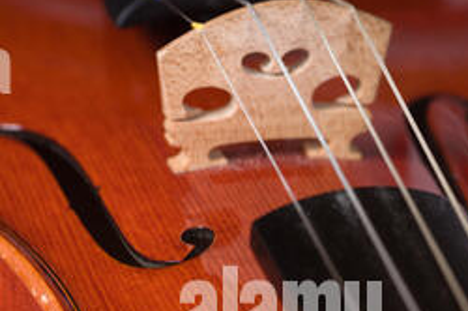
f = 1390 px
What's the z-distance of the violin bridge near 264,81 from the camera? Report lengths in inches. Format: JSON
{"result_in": 10.8}

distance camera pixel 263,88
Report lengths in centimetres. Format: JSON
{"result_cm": 27.6}

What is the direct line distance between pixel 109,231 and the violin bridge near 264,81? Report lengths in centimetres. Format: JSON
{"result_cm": 4.4}

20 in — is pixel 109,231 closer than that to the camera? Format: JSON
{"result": true}

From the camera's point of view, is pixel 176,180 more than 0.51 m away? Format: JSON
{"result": false}

